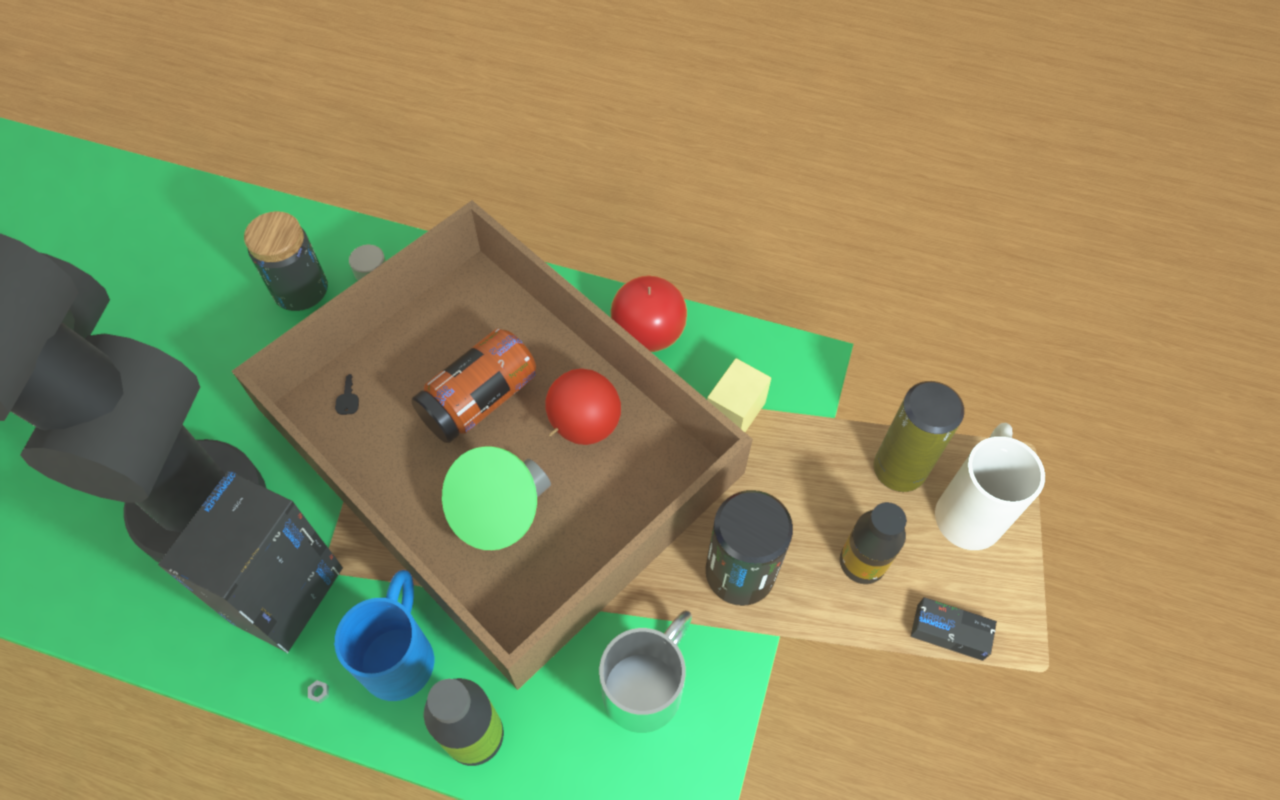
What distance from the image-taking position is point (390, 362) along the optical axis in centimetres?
103.5

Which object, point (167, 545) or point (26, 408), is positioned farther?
point (167, 545)

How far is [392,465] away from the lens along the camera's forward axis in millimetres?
977

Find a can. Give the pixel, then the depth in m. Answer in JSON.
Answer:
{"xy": [918, 435], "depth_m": 0.867}

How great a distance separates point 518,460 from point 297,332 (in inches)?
10.49

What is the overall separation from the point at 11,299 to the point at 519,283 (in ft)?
1.675

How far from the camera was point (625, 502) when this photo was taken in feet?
3.148

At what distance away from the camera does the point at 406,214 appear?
227.4 cm

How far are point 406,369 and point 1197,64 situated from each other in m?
2.392

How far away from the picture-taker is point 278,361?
3.193 ft

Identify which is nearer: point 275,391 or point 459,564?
point 459,564

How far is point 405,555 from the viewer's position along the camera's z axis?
0.856 metres

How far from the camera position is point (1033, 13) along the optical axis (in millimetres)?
2618

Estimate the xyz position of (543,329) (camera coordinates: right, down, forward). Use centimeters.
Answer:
(-10.3, -7.5, 105.6)

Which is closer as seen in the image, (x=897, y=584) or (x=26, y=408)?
(x=26, y=408)

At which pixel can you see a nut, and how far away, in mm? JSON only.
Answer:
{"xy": [314, 688], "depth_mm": 872}

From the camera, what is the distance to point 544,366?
40.69 inches

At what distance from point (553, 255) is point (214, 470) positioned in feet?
4.565

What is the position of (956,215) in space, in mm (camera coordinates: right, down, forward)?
(732, -427, 2284)
